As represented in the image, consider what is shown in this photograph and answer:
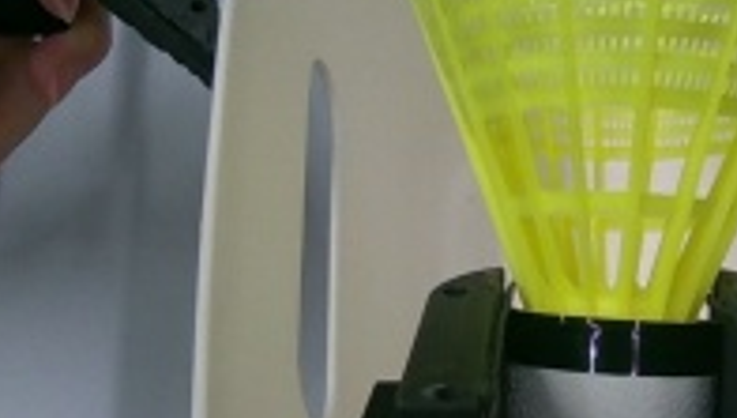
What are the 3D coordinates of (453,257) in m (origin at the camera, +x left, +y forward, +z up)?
(-0.028, 0.267, -0.016)

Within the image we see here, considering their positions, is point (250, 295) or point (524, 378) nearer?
point (524, 378)

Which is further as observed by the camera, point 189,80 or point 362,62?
point 189,80

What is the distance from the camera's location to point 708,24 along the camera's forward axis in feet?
0.216

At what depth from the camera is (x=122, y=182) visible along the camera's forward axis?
32.2 cm

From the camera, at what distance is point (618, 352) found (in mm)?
77

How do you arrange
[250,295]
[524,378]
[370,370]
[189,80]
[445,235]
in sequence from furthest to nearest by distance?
1. [189,80]
2. [445,235]
3. [370,370]
4. [250,295]
5. [524,378]

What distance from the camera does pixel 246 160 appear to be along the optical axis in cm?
14.5

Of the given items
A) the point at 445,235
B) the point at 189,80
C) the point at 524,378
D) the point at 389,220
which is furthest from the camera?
the point at 189,80

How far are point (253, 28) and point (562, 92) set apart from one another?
0.095 metres

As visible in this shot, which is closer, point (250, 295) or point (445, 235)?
point (250, 295)

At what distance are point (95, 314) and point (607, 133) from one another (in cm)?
25.9

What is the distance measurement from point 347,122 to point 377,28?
29mm

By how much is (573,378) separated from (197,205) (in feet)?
0.807

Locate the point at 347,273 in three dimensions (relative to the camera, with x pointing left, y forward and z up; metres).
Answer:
(0.004, 0.195, -0.015)

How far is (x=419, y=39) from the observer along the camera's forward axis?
0.791 feet

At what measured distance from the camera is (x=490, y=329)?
0.083 meters

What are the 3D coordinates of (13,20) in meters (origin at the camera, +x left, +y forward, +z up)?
(0.084, 0.221, 0.045)

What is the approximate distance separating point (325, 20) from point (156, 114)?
0.506ft

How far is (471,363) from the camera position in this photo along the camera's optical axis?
3.03 inches

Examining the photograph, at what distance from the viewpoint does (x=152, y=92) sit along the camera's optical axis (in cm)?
33.7

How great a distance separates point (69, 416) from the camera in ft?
0.936

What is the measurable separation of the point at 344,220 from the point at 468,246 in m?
0.083
